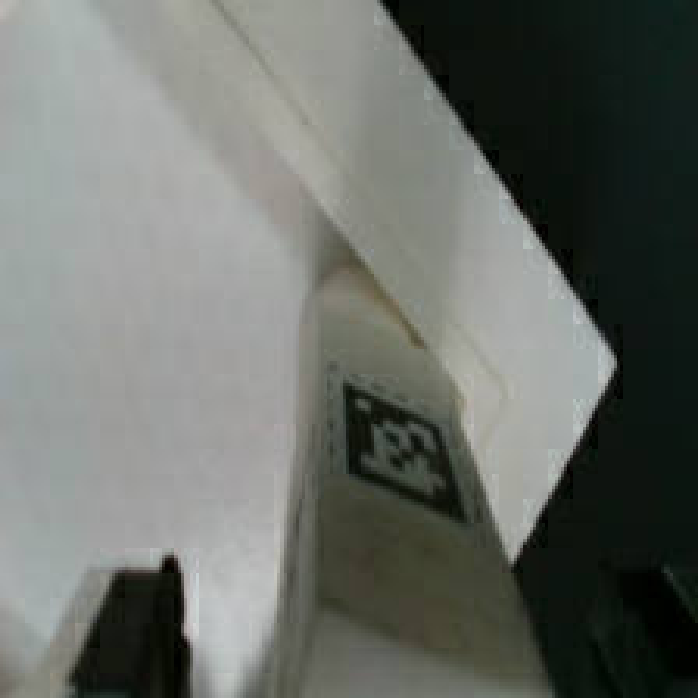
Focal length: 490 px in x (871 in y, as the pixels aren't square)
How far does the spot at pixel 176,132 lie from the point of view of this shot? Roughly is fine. Approx. 13 centimeters
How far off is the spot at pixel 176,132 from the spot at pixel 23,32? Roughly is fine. Approx. 4 centimeters
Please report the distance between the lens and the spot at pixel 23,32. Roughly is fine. Approx. 13 centimeters
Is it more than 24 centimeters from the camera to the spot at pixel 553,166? No
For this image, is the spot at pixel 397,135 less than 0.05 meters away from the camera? No
